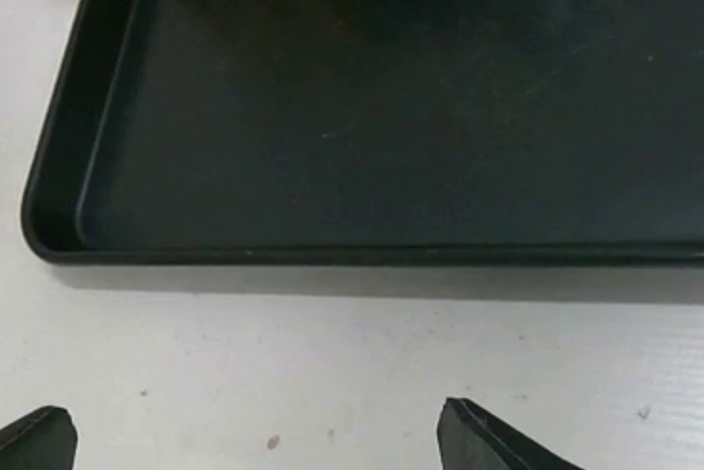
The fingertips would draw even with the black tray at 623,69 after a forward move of 15 cm.
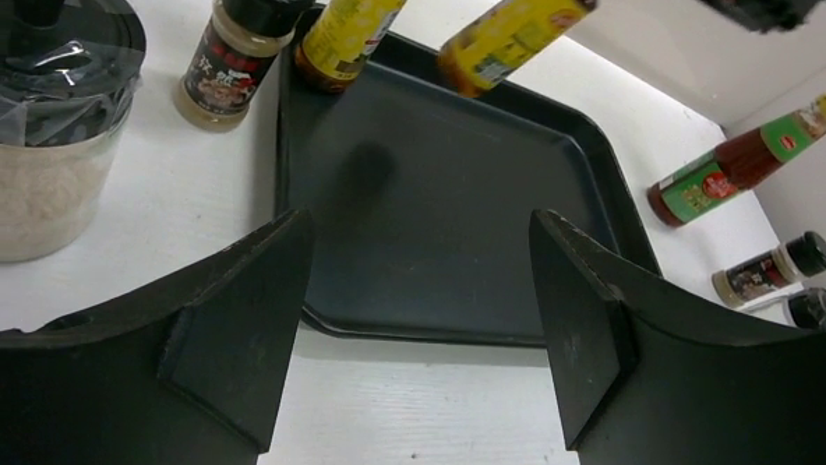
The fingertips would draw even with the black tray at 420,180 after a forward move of 15 cm.
